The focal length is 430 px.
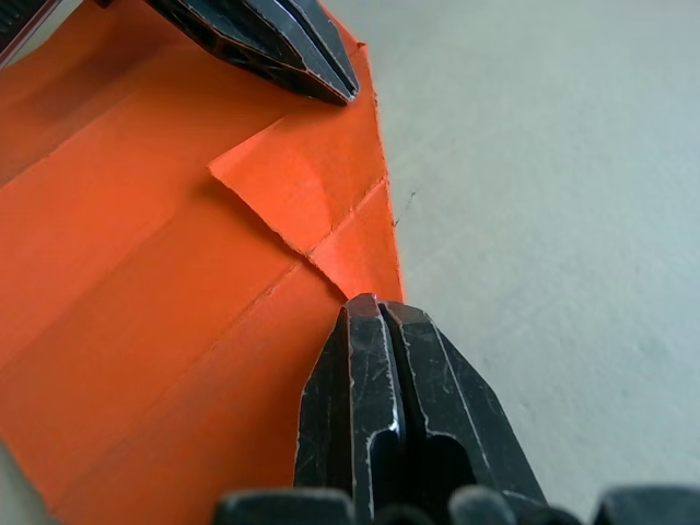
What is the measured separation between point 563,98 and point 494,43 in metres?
0.031

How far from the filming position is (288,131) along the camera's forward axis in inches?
5.17

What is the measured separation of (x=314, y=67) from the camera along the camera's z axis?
0.118 metres

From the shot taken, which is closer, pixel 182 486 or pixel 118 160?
pixel 182 486

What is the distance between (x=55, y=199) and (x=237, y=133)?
0.057m

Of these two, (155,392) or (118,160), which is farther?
(118,160)

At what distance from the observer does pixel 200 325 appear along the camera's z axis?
0.343ft

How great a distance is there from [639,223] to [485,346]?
55mm

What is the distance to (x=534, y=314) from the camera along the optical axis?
0.105m

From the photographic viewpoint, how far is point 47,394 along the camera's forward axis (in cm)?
10.2

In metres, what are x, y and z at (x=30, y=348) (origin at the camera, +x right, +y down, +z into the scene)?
(-0.081, 0.023, 0.107)

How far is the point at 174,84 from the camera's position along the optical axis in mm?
142

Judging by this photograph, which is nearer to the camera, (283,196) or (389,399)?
(389,399)

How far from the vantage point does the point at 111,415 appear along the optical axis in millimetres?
99

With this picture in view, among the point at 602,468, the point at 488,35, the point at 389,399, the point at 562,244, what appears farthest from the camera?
the point at 488,35

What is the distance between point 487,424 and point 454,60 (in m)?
0.121

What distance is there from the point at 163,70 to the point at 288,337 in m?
0.105

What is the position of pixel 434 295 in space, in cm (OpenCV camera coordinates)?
(2.2, 0.9, 11.2)

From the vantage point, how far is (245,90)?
0.137 m

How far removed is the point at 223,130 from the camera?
0.435ft

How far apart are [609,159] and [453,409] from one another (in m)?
0.101

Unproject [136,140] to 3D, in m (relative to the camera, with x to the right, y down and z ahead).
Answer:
(-0.067, -0.037, 0.132)

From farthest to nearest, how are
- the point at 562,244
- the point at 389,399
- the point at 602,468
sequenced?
the point at 562,244, the point at 602,468, the point at 389,399
